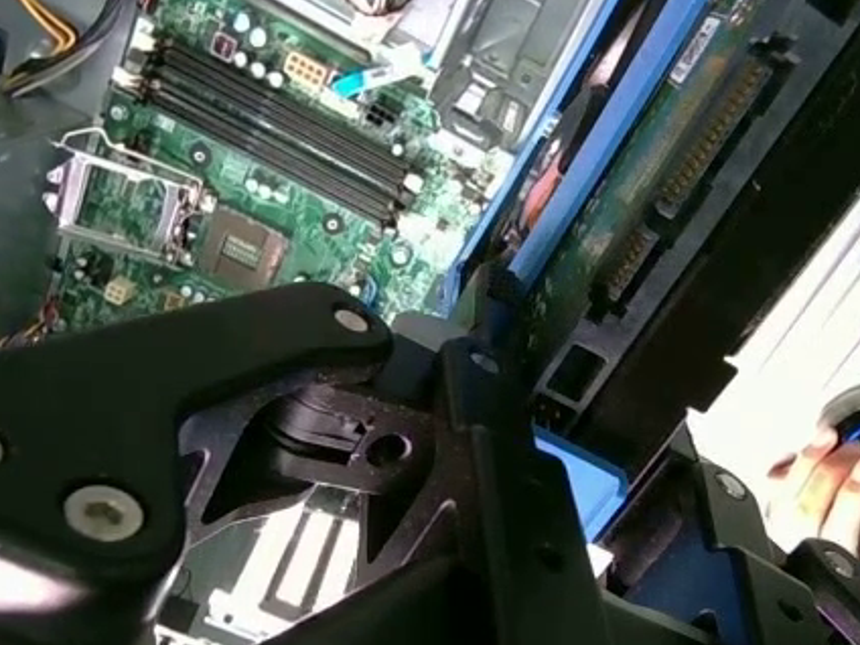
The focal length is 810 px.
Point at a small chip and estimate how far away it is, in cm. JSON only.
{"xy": [244, 250], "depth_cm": 43.3}
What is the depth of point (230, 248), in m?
0.432
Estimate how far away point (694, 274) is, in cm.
11.7
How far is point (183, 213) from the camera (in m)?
0.420
